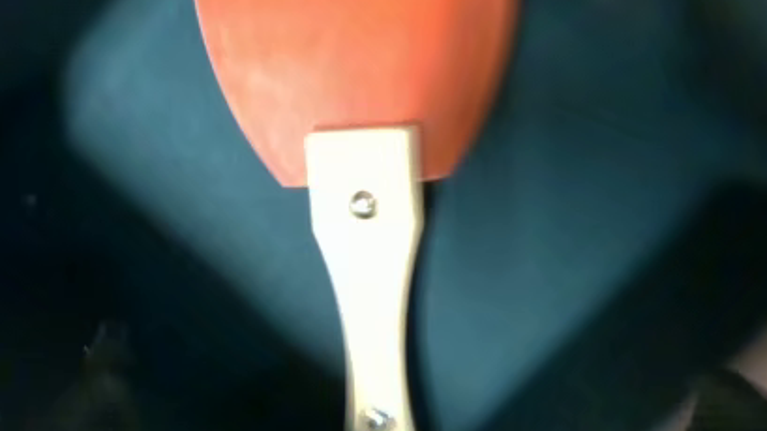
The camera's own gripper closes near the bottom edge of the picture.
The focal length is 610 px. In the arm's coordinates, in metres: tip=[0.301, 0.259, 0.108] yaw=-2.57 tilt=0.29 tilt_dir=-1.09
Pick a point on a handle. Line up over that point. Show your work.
Handle: at (364, 188)
Where the gripper would land: (395, 263)
Error right in the picture ≈ -0.010 m
Error up in the picture ≈ 0.023 m
Picture right, in the arm's axes = (cos(yaw), sin(yaw)) = (cos(-2.57), sin(-2.57)) = (-0.841, -0.541)
Picture up, in the arm's axes = (-sin(yaw), cos(yaw)) = (0.541, -0.841)
Move = error right × picture right + error up × picture up = -0.010 × (-0.841, -0.541) + 0.023 × (0.541, -0.841) = (0.021, -0.014) m
Target = tip + move = (0.301, 0.259) + (0.021, -0.014) = (0.322, 0.245) m
Length of the move = √(0.021² + (-0.014)²) = 0.025 m
Lined up to begin with (within 0.02 m)? 0.025 ≥ 0.02, so no
